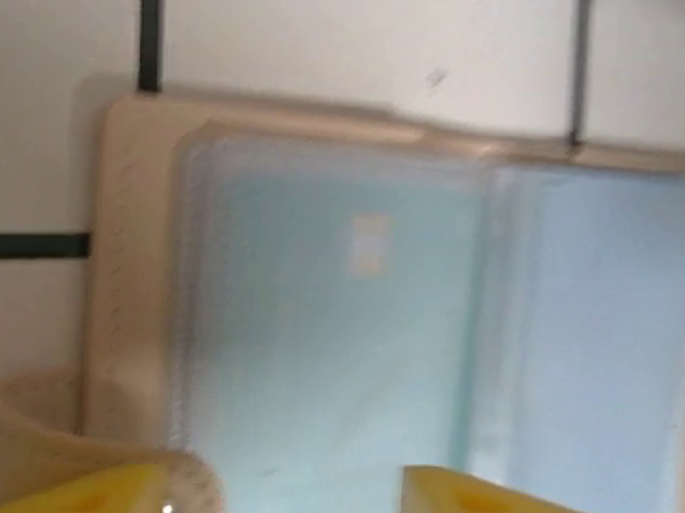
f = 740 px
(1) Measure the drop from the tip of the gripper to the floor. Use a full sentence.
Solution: The fingertips are 32 mm off the floor.
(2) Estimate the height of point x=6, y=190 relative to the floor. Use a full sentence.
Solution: Relative to the floor, the height of point x=6, y=190 is 0 mm.
